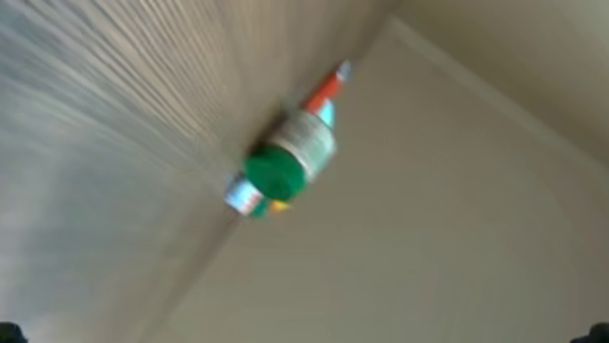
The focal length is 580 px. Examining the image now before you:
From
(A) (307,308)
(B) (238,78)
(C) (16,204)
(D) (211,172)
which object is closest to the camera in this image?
(C) (16,204)

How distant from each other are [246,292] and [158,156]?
617mm

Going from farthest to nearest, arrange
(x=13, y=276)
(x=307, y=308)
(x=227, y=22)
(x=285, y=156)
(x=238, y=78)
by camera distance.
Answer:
1. (x=307, y=308)
2. (x=285, y=156)
3. (x=238, y=78)
4. (x=227, y=22)
5. (x=13, y=276)

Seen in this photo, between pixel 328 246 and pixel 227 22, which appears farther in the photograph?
pixel 328 246

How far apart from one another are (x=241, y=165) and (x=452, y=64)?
0.508 metres

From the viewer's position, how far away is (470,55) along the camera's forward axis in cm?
91.7

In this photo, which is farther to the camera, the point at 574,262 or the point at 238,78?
the point at 574,262

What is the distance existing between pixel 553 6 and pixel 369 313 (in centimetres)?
52.0

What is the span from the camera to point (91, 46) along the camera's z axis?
18.0 centimetres

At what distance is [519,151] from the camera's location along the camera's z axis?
3.087 ft

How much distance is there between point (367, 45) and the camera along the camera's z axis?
895mm

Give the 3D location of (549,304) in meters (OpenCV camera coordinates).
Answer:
(0.389, 0.212, 0.913)

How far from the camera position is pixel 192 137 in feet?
1.169

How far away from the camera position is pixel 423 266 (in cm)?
91.7

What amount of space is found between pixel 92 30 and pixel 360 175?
0.773 meters

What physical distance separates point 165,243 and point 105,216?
0.207 meters

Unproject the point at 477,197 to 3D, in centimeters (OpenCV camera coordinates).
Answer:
(27.9, 4.1, 93.0)

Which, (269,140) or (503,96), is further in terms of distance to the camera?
(503,96)

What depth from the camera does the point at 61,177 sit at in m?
0.226

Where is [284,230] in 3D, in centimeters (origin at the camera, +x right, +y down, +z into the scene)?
(-3.2, 9.3, 91.8)

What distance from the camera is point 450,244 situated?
92.1 centimetres

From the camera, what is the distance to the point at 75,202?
0.257 meters

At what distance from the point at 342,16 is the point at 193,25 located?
331 millimetres
